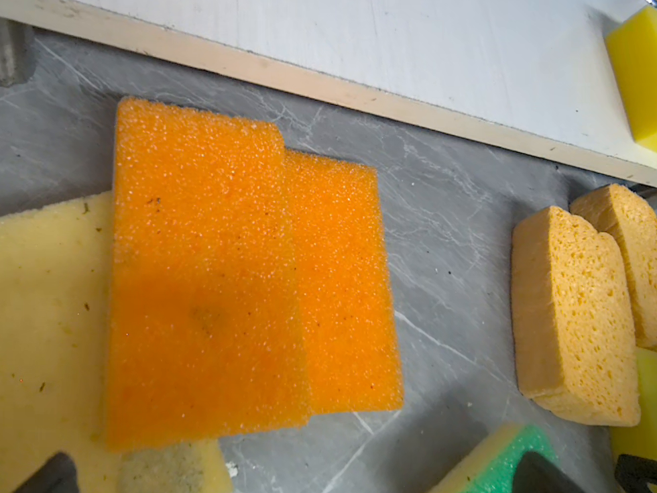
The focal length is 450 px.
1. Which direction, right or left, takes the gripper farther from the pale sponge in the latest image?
right
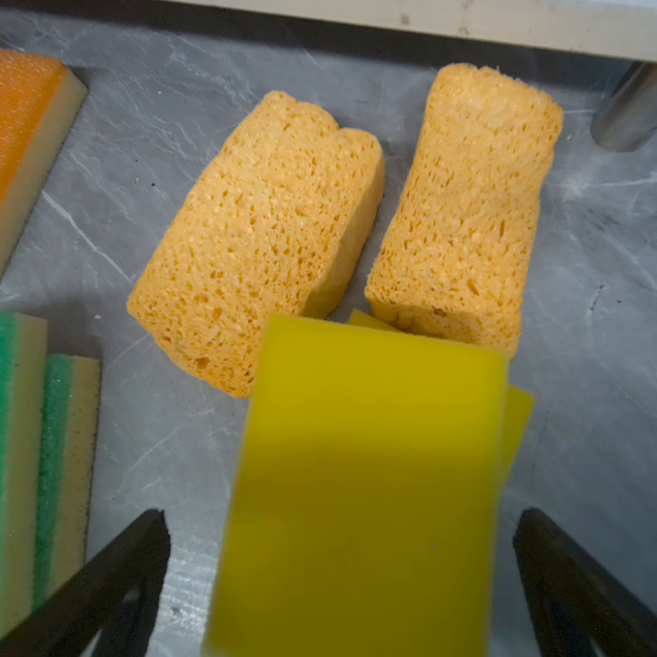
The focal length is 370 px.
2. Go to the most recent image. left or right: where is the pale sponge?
right
